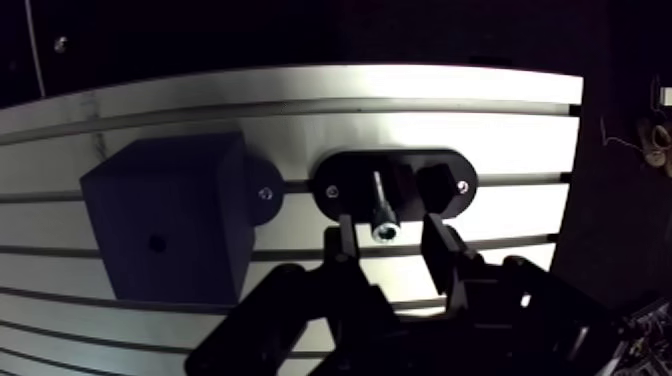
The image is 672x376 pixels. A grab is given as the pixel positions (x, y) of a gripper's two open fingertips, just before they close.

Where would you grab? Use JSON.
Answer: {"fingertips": [[532, 264], [543, 231]]}

